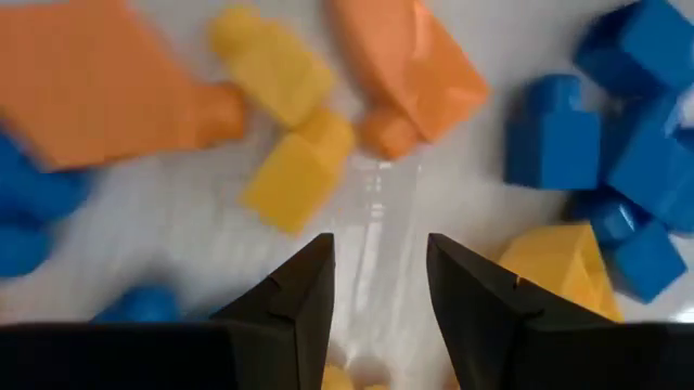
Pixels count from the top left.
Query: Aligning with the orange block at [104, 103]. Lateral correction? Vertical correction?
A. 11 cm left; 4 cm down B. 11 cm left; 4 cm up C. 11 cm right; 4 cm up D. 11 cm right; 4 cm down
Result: B.
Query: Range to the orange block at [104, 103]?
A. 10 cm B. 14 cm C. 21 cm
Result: B.
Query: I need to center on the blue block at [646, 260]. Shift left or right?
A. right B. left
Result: A.
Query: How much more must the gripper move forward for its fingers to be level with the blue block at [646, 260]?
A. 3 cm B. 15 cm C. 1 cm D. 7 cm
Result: D.
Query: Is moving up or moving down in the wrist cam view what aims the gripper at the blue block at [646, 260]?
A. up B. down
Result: B.
